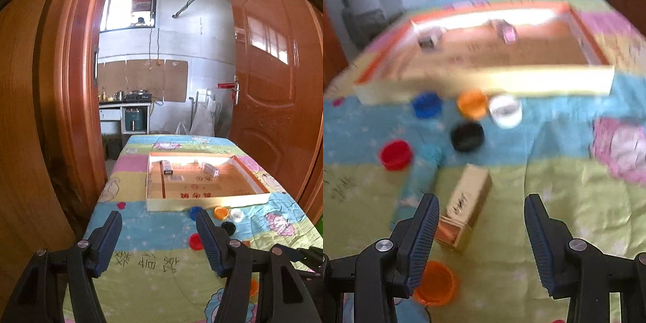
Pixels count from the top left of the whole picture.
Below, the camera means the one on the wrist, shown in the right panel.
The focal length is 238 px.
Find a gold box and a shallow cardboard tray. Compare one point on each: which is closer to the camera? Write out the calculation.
Gold box: pixel (465, 205), depth ≈ 15.2 cm
Shallow cardboard tray: pixel (488, 82), depth ≈ 23.7 cm
Depths: 15.2 < 23.7
Closer to the camera: gold box
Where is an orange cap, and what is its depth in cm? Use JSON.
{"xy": [435, 282], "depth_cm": 12.7}
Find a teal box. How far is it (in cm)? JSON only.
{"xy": [418, 182], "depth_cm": 17.9}
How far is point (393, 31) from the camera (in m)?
0.470
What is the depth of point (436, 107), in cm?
23.9
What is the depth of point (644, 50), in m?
0.295
